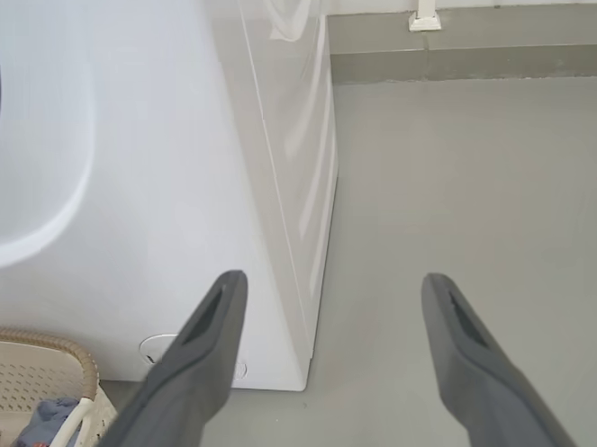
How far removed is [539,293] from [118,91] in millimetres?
504

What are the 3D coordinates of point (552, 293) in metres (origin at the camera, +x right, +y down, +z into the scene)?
(0.304, 0.085, 0.522)

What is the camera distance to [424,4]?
36.19 inches

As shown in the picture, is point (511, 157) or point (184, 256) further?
point (511, 157)

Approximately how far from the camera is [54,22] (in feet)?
0.745

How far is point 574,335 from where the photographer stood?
0.479 metres

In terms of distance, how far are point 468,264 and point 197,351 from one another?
0.551 m

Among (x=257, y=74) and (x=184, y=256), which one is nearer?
(x=257, y=74)

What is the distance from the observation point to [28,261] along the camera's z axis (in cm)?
35.6

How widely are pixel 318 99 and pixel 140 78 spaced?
0.311 meters

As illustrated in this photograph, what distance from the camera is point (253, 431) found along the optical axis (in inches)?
18.01

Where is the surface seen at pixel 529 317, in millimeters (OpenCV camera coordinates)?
(266, 108, 504)

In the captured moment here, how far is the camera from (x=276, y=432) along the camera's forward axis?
1.484 feet

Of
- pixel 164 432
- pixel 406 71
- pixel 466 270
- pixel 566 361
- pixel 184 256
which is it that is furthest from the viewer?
pixel 406 71

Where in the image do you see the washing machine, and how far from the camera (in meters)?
(150, 115), 0.243 meters

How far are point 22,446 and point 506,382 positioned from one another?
466mm

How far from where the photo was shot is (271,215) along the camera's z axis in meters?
0.313

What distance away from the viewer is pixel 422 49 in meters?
0.901
